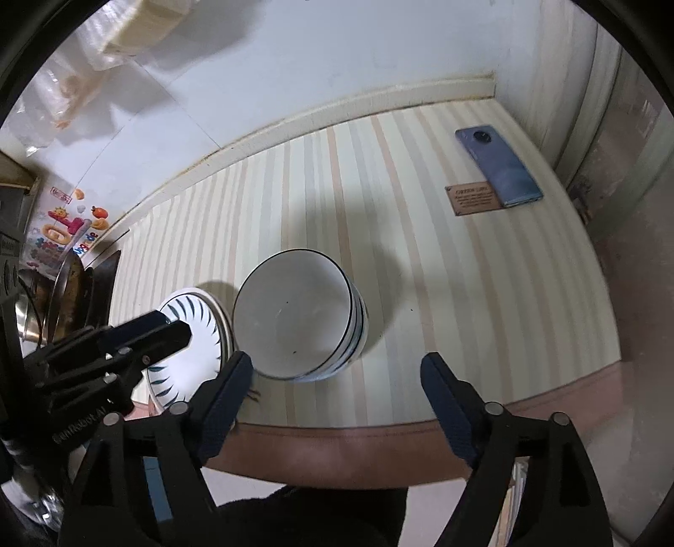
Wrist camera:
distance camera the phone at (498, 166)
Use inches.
~10.9 in
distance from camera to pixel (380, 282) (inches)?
~11.4 in
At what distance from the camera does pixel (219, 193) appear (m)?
~0.437 m
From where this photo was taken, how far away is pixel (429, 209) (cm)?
~29.7 cm
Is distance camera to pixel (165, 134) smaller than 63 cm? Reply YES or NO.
YES
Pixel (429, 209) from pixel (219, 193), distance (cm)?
~37.2 cm
